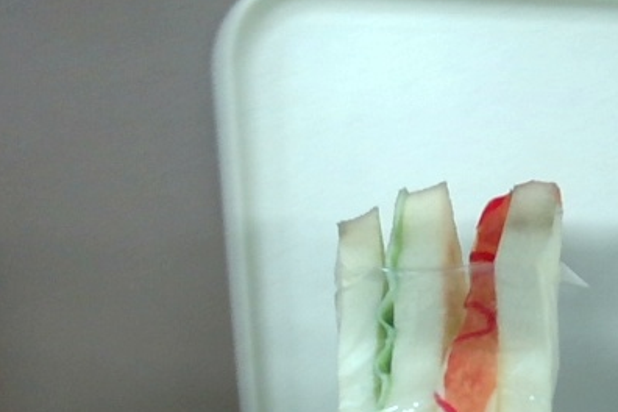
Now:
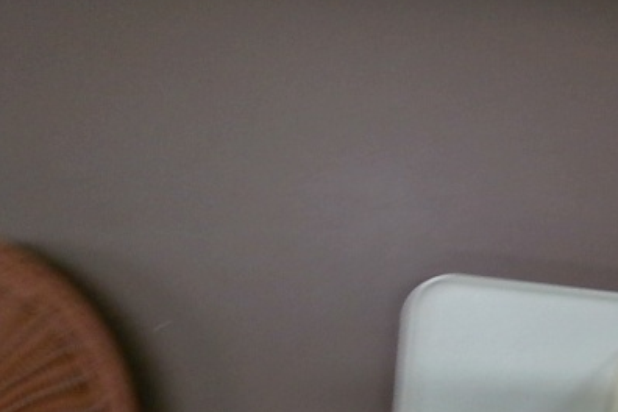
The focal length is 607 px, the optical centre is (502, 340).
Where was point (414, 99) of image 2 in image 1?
out of view
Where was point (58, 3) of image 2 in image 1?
out of view
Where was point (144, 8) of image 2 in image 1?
out of view
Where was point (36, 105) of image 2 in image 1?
out of view
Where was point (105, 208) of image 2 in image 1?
out of view
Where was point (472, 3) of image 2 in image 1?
out of view
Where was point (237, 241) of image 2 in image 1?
out of view
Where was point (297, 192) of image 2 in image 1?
out of view
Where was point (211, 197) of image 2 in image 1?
out of view
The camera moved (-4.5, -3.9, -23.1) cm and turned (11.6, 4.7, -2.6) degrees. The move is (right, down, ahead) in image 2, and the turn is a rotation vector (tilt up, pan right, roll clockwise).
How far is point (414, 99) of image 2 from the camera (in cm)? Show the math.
In image 1: out of view, so can't triangulate
Depth: about 46.2 cm
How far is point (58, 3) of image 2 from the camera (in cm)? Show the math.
In image 1: out of view, so can't triangulate
Depth: about 44.3 cm
